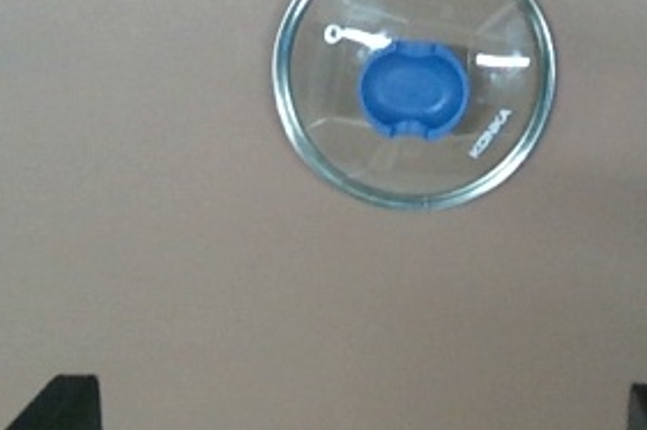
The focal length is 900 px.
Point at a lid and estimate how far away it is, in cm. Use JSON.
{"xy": [417, 74], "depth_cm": 49.7}
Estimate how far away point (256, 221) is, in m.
0.575
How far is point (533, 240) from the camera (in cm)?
57.5
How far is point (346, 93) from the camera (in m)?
0.558
